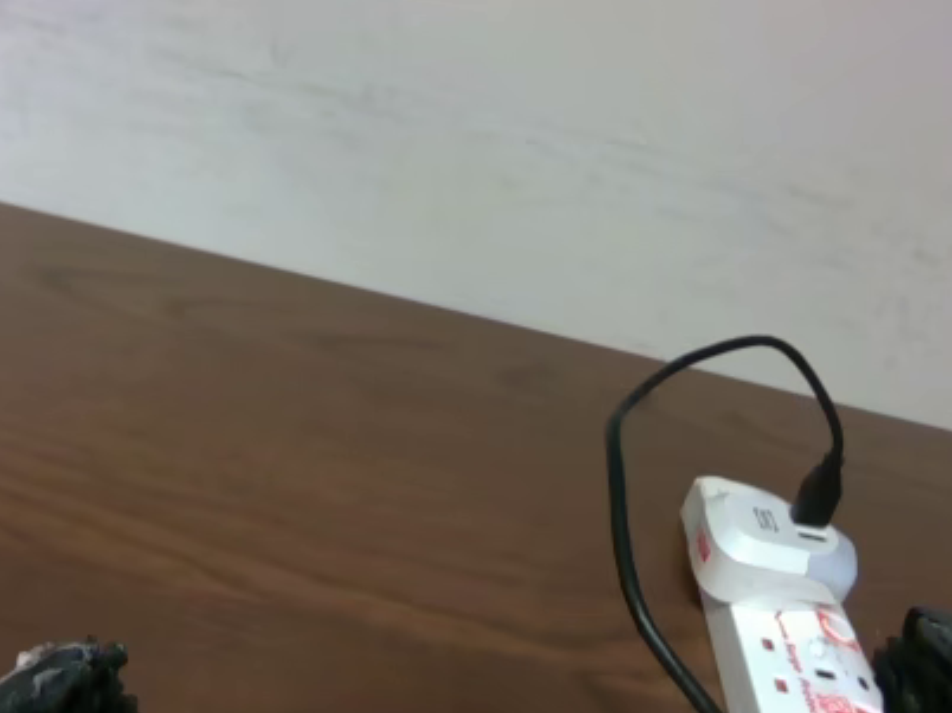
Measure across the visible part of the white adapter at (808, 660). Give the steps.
Actual span ~ 6.4 cm
Edge pixels: (723, 682), (861, 648)
Span in pixels = sqrt((861 - 723)**2 + (682 - 648)**2) = 142 px
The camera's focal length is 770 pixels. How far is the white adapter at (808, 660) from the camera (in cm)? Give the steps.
Depth = focal length * actual span / span in pixels = 770 * 6.4 / 142 = 34.7 cm
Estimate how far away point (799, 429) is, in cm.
57.2
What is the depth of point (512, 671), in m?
0.317
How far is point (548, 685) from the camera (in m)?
0.315
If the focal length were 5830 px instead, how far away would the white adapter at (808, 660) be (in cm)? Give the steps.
Depth = focal length * actual span / span in pixels = 5830 * 6.4 / 142 = 262.8 cm
